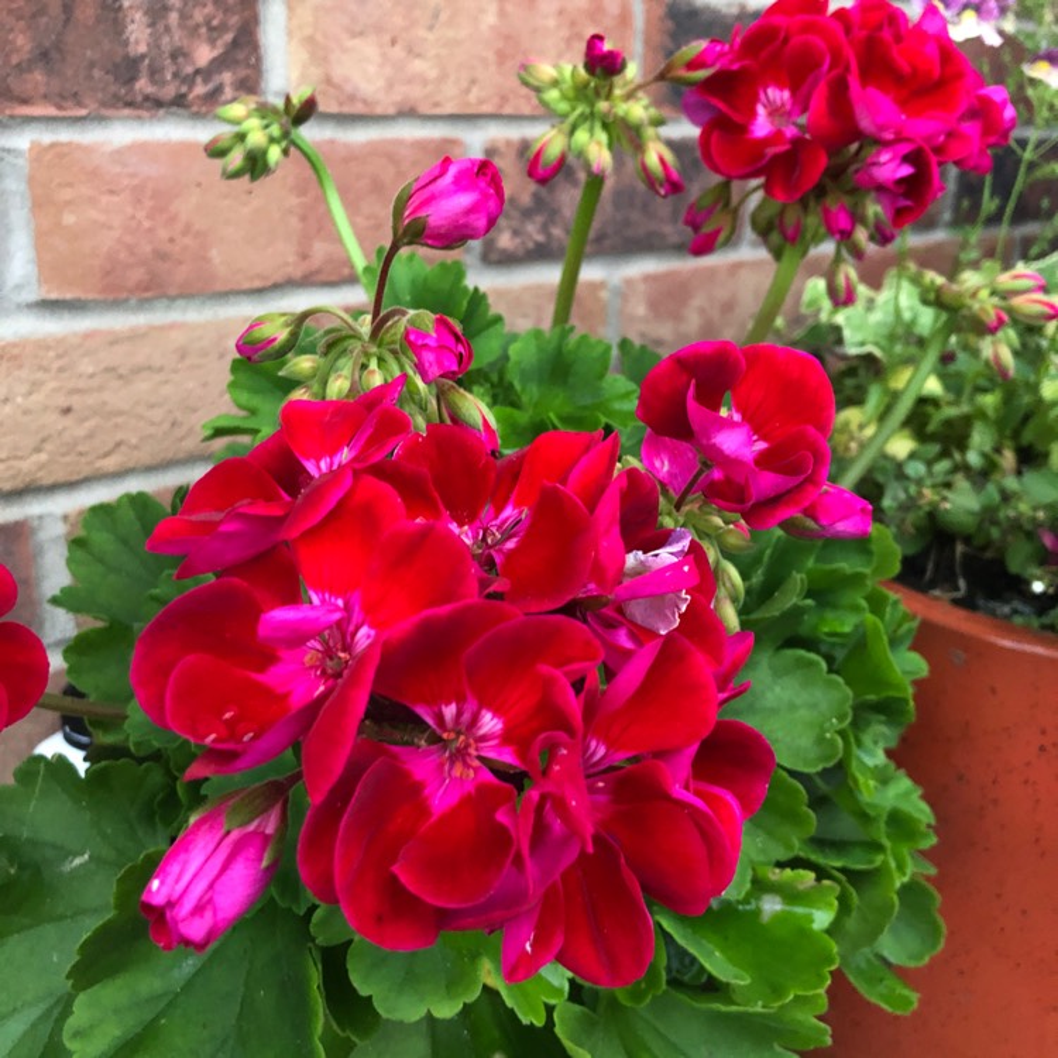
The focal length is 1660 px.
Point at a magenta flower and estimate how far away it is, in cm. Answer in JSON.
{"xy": [741, 428], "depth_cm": 32.2}
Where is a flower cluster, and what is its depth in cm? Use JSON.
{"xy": [464, 679], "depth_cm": 28.1}
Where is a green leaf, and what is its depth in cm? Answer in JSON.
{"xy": [765, 937], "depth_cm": 39.9}
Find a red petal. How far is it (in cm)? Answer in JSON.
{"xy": [377, 858], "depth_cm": 28.1}
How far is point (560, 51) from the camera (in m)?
0.548
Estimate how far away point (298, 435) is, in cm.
30.4
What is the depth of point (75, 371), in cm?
46.9
